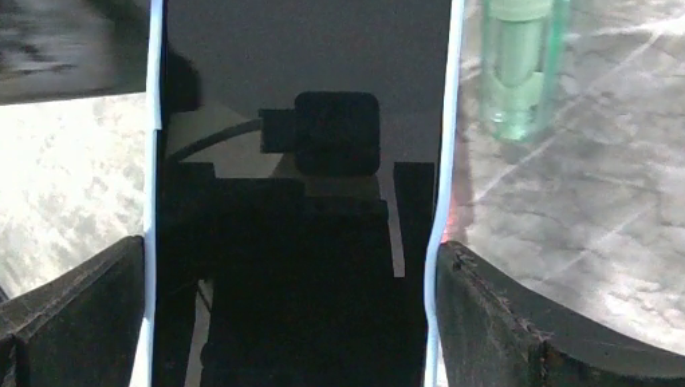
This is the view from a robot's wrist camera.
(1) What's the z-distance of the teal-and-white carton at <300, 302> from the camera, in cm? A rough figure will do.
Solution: I can't answer that: there isn't a teal-and-white carton in the photo.
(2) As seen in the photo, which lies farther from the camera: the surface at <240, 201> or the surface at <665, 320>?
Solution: the surface at <665, 320>
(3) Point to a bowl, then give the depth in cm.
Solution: I don't see a bowl.
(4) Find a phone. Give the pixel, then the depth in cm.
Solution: <295, 156>, 14 cm
